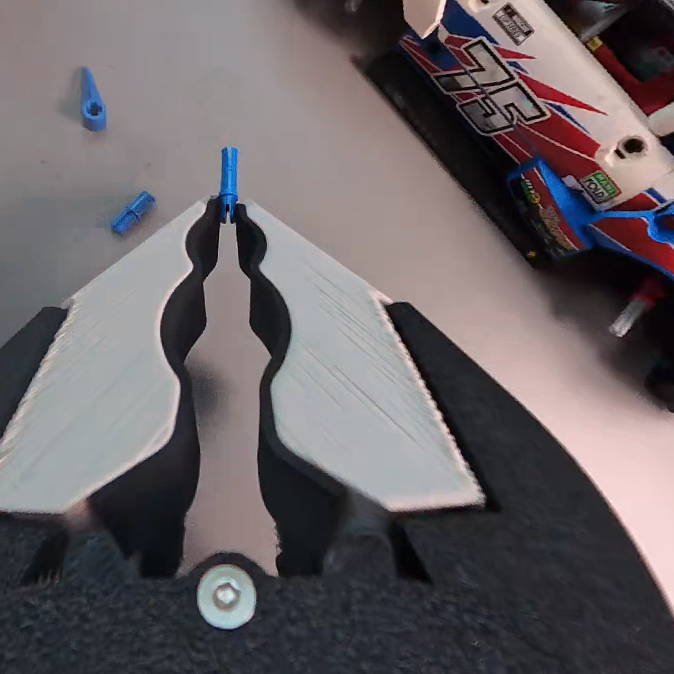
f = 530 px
Along the camera's viewing axis, point [177, 54] is 16 centimeters out.
Point [583, 264] has a depth from the camera of 22 centimeters.
Out of point [365, 73] and point [16, 431], the one further from the camera is point [365, 73].
Relative to the camera, point [548, 135] sits at a depth of 18 centimeters.
Of the two, point [173, 340] and point [572, 190], the farther is point [572, 190].
Straight-line distance, point [173, 340] to point [177, 54]: 13 centimeters.
As the crow flies, point [548, 135] to point [583, 264] is 6 centimeters.
